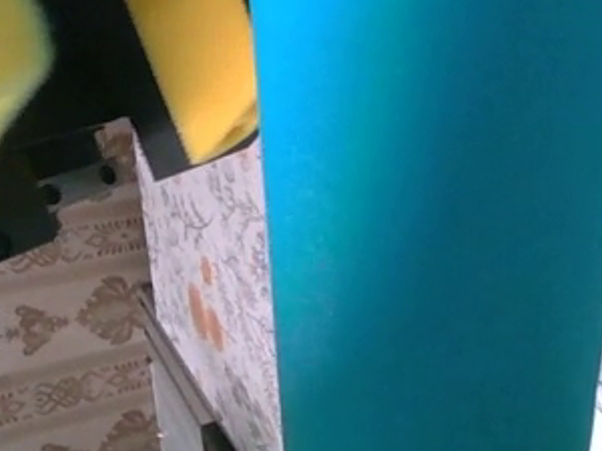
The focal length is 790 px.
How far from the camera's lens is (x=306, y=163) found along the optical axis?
55mm

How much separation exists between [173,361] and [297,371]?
628mm

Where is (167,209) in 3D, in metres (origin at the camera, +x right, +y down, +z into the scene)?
(-0.093, -0.012, 0.575)

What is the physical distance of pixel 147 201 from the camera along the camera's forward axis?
2.103ft

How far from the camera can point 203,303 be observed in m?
0.532

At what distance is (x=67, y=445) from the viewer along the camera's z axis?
2.545 feet

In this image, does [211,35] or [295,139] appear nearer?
[295,139]

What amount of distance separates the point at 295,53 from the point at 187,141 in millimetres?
161

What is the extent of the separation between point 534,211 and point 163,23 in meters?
0.167

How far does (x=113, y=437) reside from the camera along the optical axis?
0.792 metres

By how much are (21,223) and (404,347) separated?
15.9cm

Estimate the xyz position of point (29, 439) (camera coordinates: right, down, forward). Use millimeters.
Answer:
(-242, 193, 758)

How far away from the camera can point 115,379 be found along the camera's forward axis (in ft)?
2.536

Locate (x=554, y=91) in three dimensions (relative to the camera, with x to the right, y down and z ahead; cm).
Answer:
(1.7, -0.9, 4.9)

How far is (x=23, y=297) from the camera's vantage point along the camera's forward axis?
2.335 ft

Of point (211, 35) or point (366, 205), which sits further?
point (211, 35)

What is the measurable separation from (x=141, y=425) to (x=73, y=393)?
79 millimetres

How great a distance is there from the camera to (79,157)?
0.228 meters

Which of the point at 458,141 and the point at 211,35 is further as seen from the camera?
the point at 211,35

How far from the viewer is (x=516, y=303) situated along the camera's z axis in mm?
54

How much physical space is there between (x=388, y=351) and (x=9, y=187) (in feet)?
0.519
